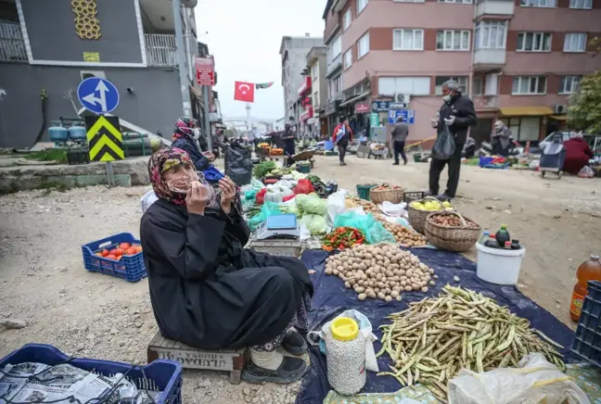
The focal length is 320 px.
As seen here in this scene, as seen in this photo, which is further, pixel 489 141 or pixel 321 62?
pixel 321 62

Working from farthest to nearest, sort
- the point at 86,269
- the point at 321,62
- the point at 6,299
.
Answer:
the point at 321,62 > the point at 86,269 > the point at 6,299

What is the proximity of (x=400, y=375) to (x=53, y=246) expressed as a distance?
4.78m

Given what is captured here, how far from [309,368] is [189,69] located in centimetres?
2014

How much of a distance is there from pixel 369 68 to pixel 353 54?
3.57 m

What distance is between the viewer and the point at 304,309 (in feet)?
7.43

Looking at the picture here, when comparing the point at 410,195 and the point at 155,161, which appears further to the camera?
the point at 410,195

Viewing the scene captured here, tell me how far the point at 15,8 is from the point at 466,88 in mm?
26170

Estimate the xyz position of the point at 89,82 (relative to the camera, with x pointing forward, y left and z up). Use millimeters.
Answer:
(5809, 3878, 2191)

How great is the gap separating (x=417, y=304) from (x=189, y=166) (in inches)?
82.5

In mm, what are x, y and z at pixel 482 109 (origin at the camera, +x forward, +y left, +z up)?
(22922, -13219, 6694)

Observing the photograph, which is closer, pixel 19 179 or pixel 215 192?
pixel 215 192

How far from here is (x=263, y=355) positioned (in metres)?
2.03

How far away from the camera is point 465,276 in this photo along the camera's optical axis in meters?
3.30

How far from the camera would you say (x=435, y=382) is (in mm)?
1935

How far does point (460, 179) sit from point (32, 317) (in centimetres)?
972

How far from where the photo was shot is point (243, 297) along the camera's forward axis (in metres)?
1.83

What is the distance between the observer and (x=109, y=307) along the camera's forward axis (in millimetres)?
3018

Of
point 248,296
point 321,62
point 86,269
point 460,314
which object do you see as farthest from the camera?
point 321,62

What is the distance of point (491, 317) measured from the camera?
2277mm

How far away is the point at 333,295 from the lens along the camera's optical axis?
304 centimetres

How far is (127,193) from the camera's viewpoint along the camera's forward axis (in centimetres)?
716

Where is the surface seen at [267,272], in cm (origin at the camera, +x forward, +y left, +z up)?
(192, 20, -43)
